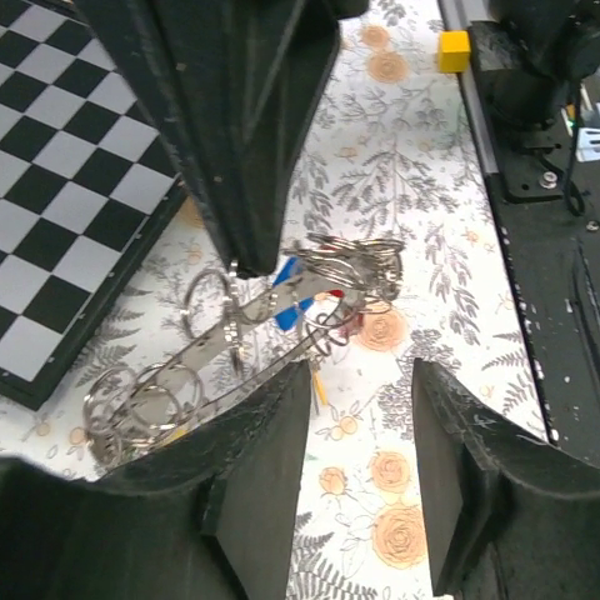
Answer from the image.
Taken left-right from the claw, the black-and-white chequered board at 6,199 is located 27 centimeters to the left.
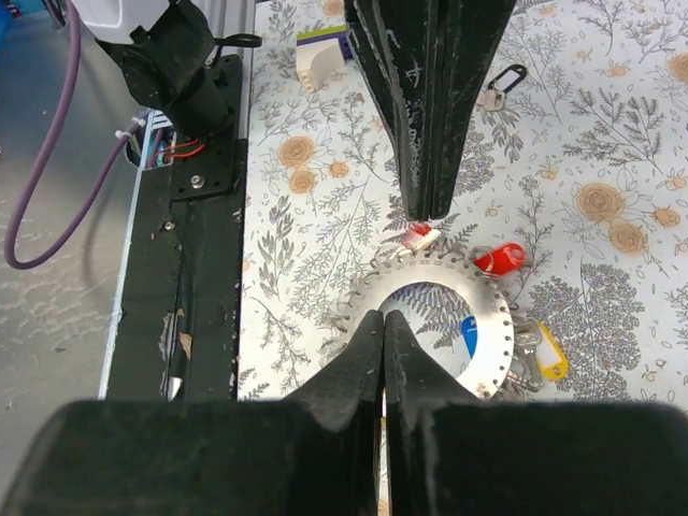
Taken left-right from the claw, the yellow tag at 548,355 is located 13 centimeters to the right.
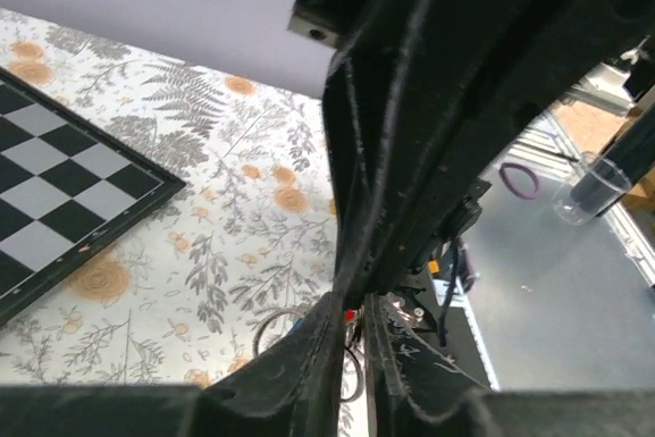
Taken left-right from the claw, the black-and-white chequered board at 10,187 is located 28 centimeters to the left.
